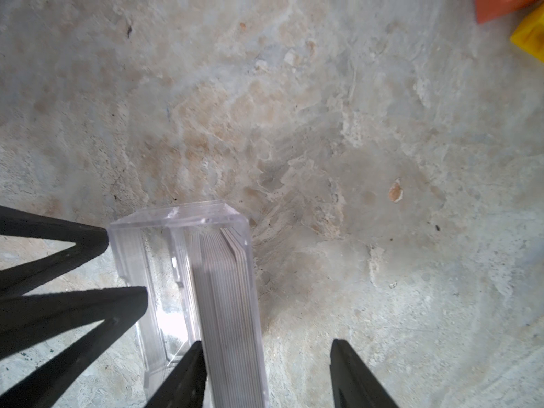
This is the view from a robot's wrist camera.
<question>displacement to the orange block at pixel (491, 13), fingertip origin, gripper axes
I need it in cm. Number only. Positive means right and up and forward.</question>
<answer>(10.9, 12.2, 8.4)</answer>
